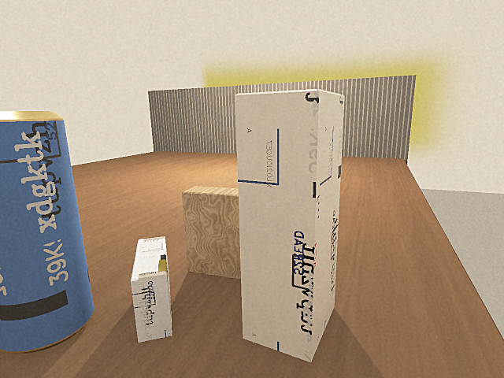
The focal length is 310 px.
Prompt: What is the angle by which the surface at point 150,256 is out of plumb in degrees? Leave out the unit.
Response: 90

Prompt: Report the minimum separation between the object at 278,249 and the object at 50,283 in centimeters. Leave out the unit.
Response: 9.9

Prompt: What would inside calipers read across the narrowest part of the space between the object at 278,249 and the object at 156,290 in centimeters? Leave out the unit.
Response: 4.3

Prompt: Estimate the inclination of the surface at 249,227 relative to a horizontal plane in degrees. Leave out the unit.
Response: 90

